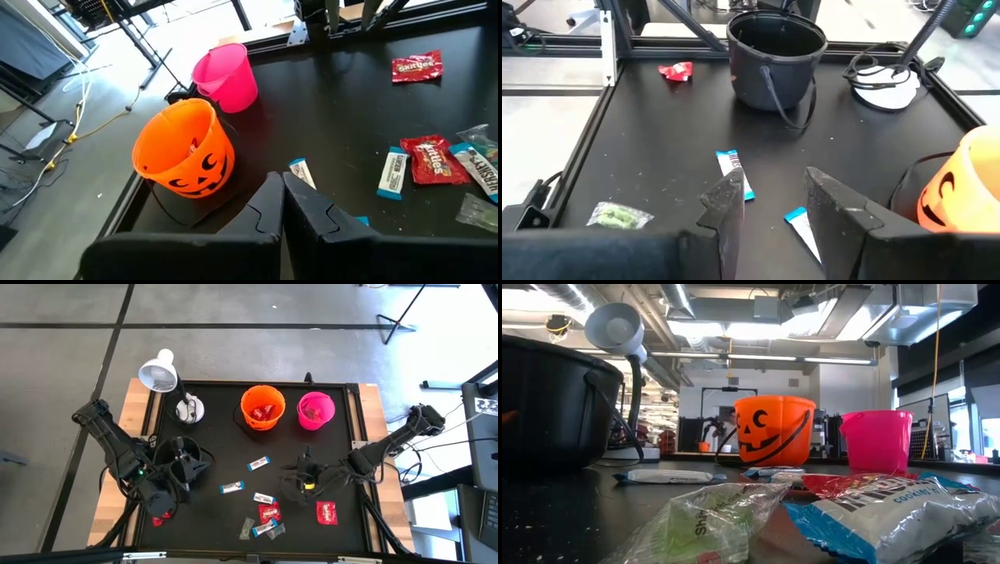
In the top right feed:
The fingertips will meet the black bucket at <776, 58> after a gripper-frame move of 3 centimetres right, 4 centimetres up and 30 centimetres forward.
